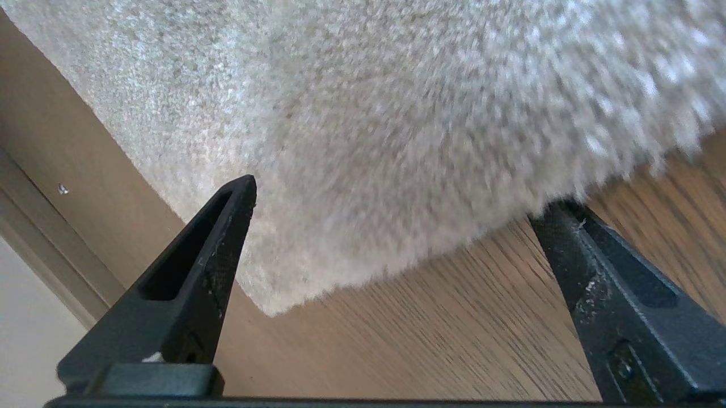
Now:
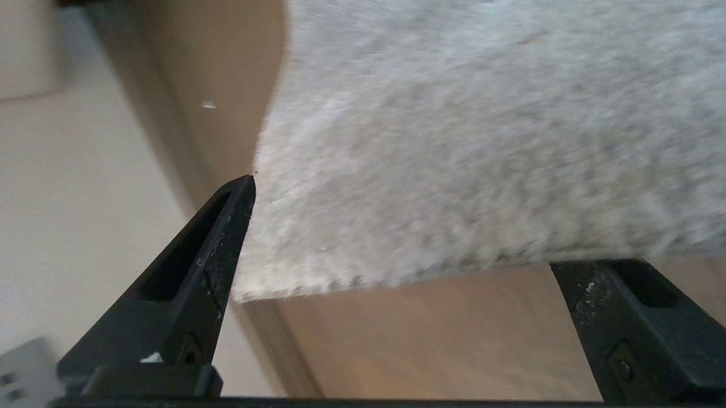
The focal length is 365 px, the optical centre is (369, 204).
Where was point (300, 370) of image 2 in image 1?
out of view
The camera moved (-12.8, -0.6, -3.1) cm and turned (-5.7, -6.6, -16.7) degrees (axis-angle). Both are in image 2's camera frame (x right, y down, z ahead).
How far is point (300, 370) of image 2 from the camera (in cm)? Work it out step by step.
Same point in image 1: out of view, so can't triangulate
Depth by eye ≈ 65.5 cm
